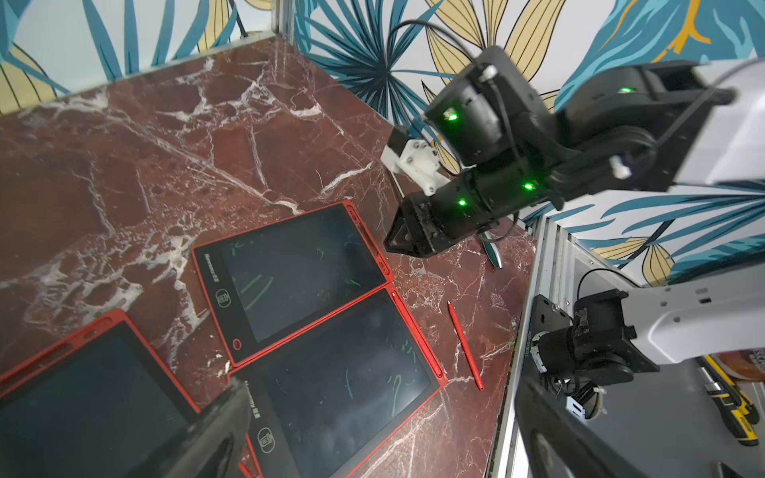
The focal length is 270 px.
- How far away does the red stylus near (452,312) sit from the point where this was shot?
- 40.8cm
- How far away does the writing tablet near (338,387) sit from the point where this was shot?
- 30.6cm
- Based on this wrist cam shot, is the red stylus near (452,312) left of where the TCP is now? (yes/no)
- no
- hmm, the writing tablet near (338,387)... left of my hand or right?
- left
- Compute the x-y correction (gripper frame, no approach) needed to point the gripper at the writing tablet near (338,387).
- left 4.9cm / down 19.3cm
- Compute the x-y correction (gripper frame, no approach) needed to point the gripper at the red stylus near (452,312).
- right 10.8cm / down 19.2cm
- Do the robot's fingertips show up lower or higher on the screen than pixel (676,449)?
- higher
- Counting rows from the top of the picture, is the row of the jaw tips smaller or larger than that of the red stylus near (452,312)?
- larger
